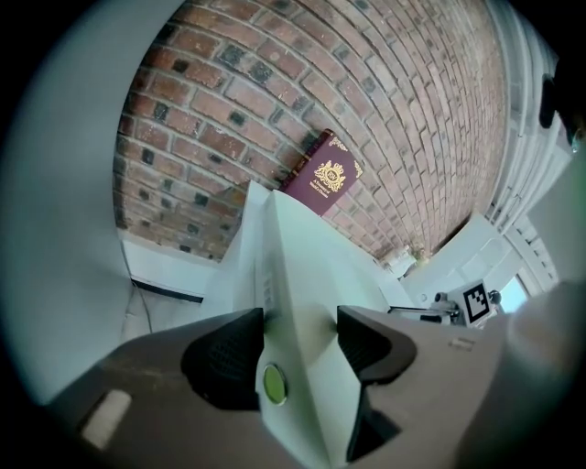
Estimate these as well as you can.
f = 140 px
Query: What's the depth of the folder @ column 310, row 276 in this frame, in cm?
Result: about 10.7 centimetres
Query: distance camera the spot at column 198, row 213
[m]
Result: about 0.368 metres
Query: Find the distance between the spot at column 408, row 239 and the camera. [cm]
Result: about 79.6 centimetres
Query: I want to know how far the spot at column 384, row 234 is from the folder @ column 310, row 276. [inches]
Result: about 28.9 inches
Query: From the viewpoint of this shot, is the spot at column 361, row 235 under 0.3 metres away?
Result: no
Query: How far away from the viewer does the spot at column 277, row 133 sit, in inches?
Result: about 11.1 inches
